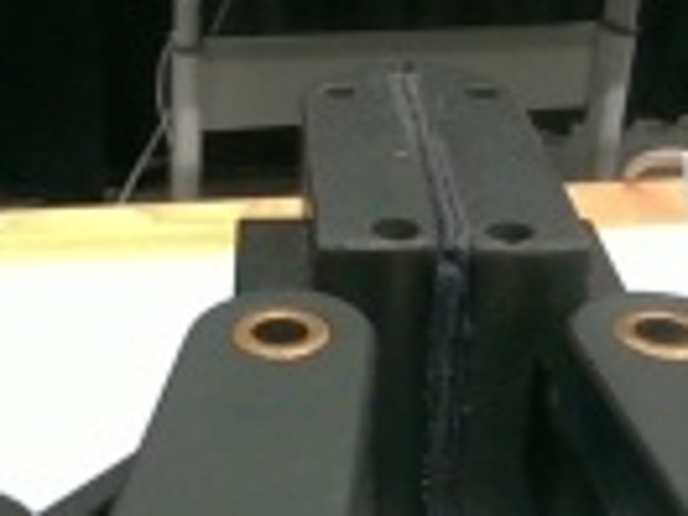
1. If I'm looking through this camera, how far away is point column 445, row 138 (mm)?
The depth is 106mm.
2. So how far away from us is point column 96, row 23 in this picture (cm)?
Looks like 206.2cm.
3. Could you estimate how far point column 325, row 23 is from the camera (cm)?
237.8cm or so.
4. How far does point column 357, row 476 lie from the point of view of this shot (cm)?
It's roughly 6.6cm from the lens.
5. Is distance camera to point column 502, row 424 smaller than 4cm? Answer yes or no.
no
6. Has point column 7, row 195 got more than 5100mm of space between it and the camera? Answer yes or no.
no
